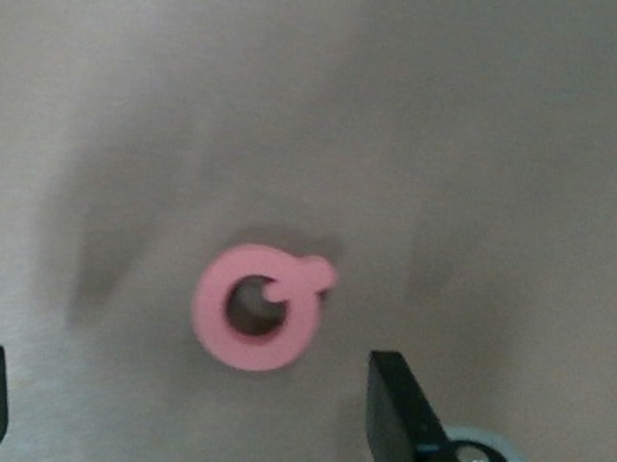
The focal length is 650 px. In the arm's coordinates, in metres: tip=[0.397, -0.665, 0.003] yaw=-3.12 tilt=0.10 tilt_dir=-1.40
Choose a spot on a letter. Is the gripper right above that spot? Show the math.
Letter: at (260, 311)
Where the gripper would land: (191, 368)
Offset right in the image ~ 0.019 m
Offset up in the image ~ 0.016 m
Image right, in the arm's axes = (cos(yaw), sin(yaw)) = (cos(-3.12), sin(-3.12)) = (-1.000, -0.022)
Image up, in the arm's axes = (-sin(yaw), cos(yaw)) = (0.022, -1.000)
Move = offset right * image right + offset up * image up = 0.019 * (-1.000, -0.022) + 0.016 * (0.022, -1.000) = (-0.019, -0.016) m
New position = tip + move = (0.397, -0.665) + (-0.019, -0.016) = (0.378, -0.681) m
Distance to move = sqrt((-0.019)**2 + (-0.016)**2) = 0.025 m
Lined up (within 0.02 m)? 0.025 >= 0.02, so no
